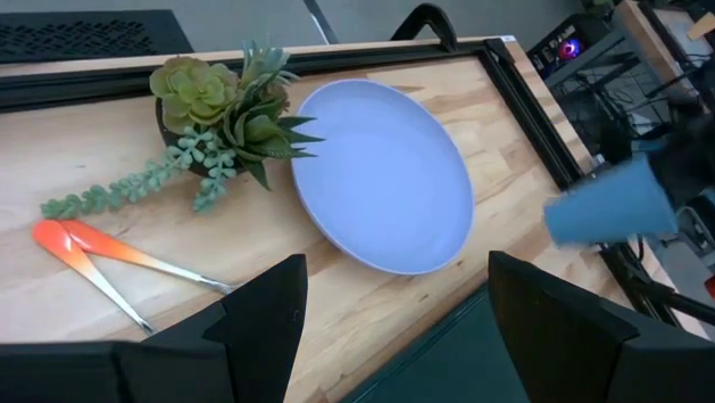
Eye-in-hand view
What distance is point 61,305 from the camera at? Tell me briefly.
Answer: 26.6 centimeters or so.
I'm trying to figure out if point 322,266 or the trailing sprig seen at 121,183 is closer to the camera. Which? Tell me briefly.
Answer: The trailing sprig seen at 121,183 is nearer the lens.
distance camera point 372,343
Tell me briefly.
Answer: The depth is 37.2 centimeters.
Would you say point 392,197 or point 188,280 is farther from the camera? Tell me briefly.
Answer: Looks like point 392,197.
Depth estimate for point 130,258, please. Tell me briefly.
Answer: Roughly 29.8 centimeters.
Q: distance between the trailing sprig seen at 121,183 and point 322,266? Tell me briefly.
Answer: Close to 19.4 centimeters.
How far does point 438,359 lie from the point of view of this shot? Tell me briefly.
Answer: About 39.9 centimeters.
